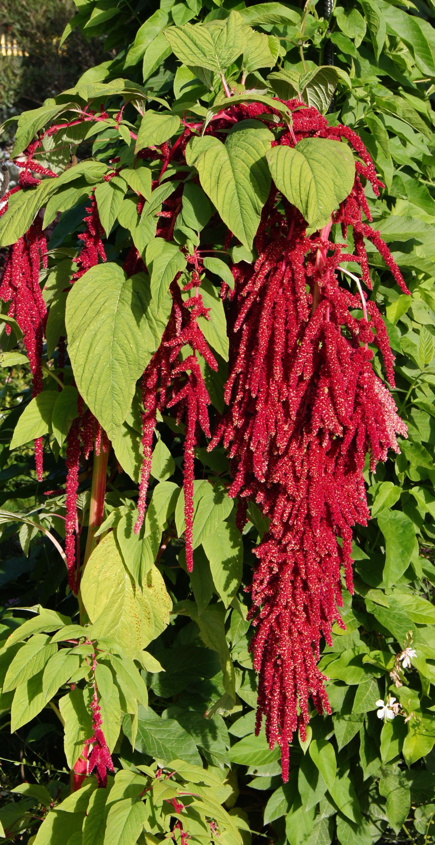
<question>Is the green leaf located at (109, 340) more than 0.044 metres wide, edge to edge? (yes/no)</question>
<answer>yes</answer>
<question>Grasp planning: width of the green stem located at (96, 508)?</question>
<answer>0.014 metres</answer>
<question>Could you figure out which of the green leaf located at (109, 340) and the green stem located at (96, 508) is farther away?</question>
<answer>the green stem</answer>
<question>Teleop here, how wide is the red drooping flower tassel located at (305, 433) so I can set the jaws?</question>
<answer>0.159 metres</answer>
